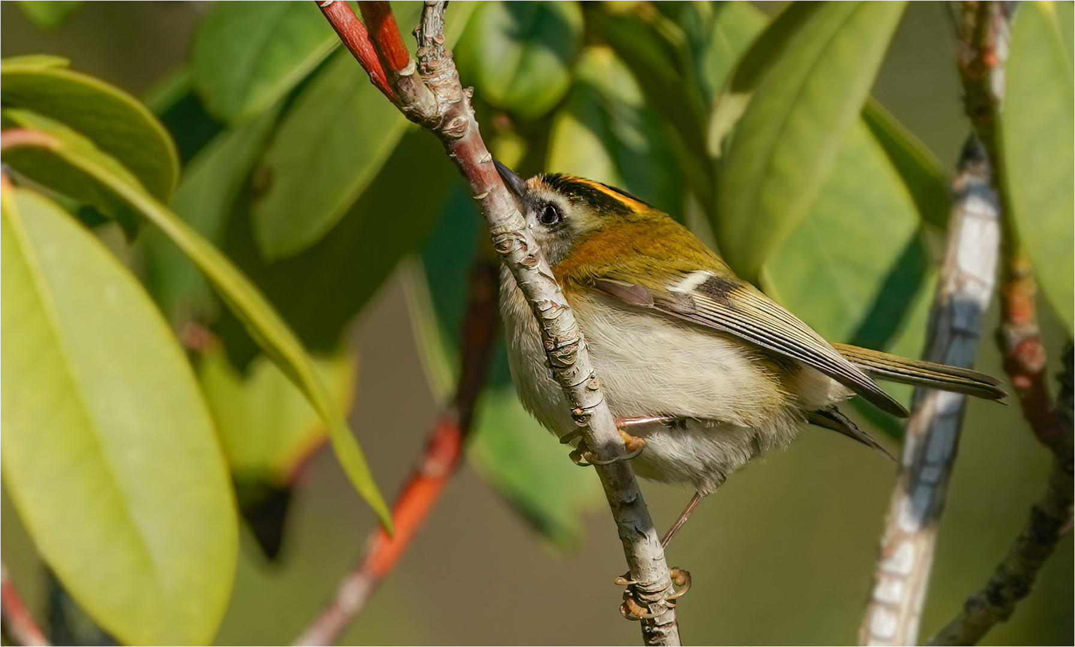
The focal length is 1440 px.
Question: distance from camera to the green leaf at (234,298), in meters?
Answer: 0.212 m.

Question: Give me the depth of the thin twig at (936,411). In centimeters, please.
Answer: 23.9 cm.

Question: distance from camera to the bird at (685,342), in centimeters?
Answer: 23.2 cm.

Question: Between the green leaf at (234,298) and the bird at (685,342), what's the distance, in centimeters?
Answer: 7.1 cm.

